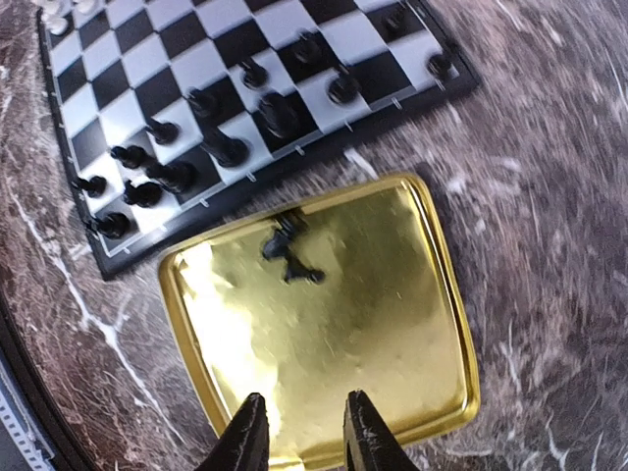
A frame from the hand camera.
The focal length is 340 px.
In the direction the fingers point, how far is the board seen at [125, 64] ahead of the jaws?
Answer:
16.5 centimeters
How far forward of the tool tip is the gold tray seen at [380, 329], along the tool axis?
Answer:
9.4 centimeters
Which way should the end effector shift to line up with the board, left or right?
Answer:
left
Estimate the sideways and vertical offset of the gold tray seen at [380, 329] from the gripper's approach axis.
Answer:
right: 4.6 centimeters; down: 5.1 centimeters
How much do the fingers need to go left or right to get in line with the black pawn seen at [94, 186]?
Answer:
left: 14.0 centimeters
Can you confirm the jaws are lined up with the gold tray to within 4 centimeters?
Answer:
no
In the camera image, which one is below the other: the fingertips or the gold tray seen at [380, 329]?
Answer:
the fingertips
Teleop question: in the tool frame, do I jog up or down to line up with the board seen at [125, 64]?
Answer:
up
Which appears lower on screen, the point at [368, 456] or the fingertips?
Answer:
the point at [368, 456]
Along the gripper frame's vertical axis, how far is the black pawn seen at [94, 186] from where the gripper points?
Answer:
up: 3.4 centimeters
